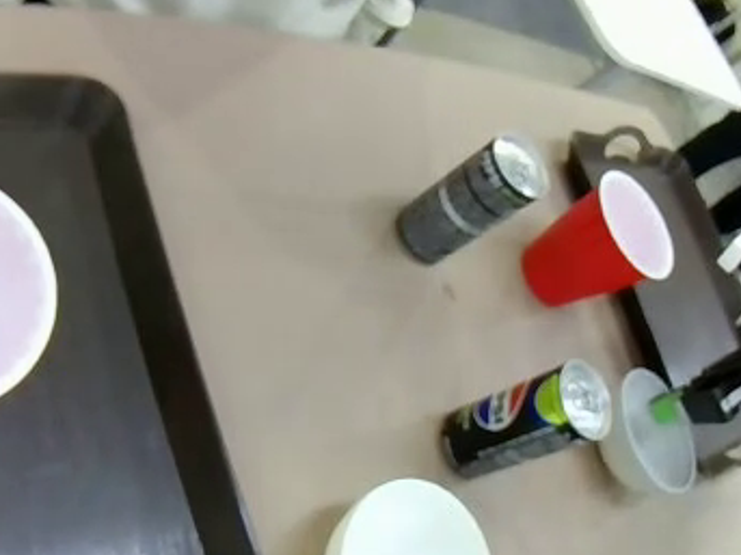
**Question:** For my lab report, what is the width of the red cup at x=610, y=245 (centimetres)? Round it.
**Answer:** 8 centimetres

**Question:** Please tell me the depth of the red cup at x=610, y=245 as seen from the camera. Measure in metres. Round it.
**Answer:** 0.59 metres

